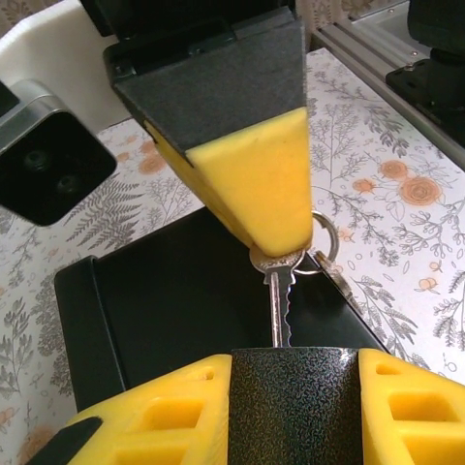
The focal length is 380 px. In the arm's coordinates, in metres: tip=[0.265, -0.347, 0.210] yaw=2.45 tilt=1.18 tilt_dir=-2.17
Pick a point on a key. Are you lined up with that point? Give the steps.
Key: pixel (277, 300)
Where the gripper would land if lowered straight down: (293, 371)
Gap right in the picture ~ -0.003 m
Gap up in the picture ~ 0.018 m
Picture right, in the arm's axes = (cos(yaw), sin(yaw)) = (cos(2.45), sin(2.45)) = (-0.770, 0.638)
Picture up, in the arm's axes = (-sin(yaw), cos(yaw)) = (-0.638, -0.770)
Move = gap right * picture right + gap up * picture up = -0.003 * (-0.770, 0.638) + 0.018 * (-0.638, -0.770) = (-0.009, -0.016) m
Goal = tip + move = (0.265, -0.347) + (-0.009, -0.016) = (0.256, -0.363) m
Length of the move = sqrt((-0.009)**2 + (-0.016)**2) = 0.018 m
Lined up (within 0.02 m)? 0.018 < 0.02, so yes
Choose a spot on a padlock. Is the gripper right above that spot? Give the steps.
Padlock: pixel (296, 412)
Where the gripper would land if lowered straight down: (293, 371)
Gap right in the picture ~ 0.002 m
Gap up in the picture ~ -0.012 m
Picture right, in the arm's axes = (cos(yaw), sin(yaw)) = (cos(2.45), sin(2.45)) = (-0.770, 0.638)
Picture up, in the arm's axes = (-sin(yaw), cos(yaw)) = (-0.638, -0.770)
Move = gap right * picture right + gap up * picture up = 0.002 * (-0.770, 0.638) + (-0.012) * (-0.638, -0.770) = (0.006, 0.011) m
Goal = tip + move = (0.265, -0.347) + (0.006, 0.011) = (0.271, -0.336) m
Length of the move = sqrt(0.006**2 + 0.011**2) = 0.013 m
Lined up (within 0.02 m)? 0.013 < 0.02, so yes
